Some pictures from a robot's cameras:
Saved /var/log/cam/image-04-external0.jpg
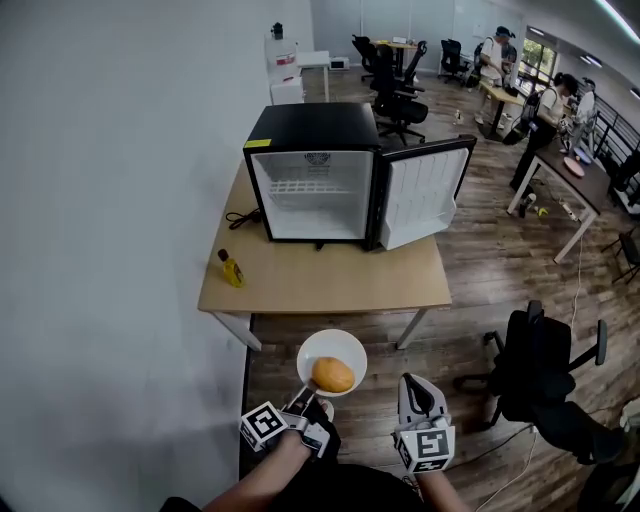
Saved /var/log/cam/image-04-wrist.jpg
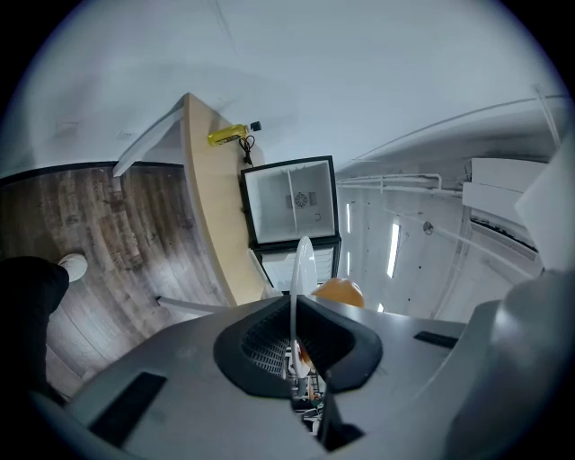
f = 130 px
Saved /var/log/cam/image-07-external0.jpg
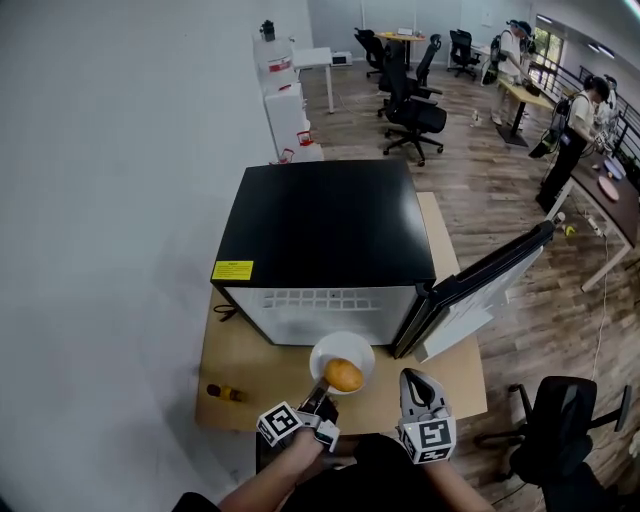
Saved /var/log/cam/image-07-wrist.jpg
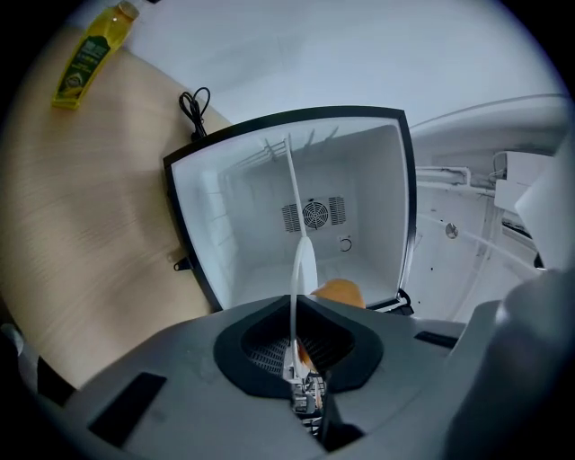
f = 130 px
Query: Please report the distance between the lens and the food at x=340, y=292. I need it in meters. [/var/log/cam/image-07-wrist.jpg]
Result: The depth is 0.113 meters.
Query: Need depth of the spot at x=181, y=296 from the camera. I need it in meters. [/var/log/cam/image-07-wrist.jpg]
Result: It's roughly 0.214 meters from the lens.
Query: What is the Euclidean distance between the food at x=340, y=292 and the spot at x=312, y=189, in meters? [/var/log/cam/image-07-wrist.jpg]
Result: They're about 0.323 meters apart.
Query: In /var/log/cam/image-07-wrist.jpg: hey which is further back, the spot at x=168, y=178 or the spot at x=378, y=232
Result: the spot at x=378, y=232
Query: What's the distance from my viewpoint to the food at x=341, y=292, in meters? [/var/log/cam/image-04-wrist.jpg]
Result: 0.115 meters from the camera.
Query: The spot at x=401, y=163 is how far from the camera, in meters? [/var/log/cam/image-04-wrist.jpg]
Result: Close to 2.115 meters.
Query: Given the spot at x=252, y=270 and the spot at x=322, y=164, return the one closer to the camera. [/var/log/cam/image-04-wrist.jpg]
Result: The spot at x=322, y=164 is nearer.
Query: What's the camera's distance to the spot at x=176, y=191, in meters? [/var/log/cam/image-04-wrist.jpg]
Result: 0.955 meters from the camera.
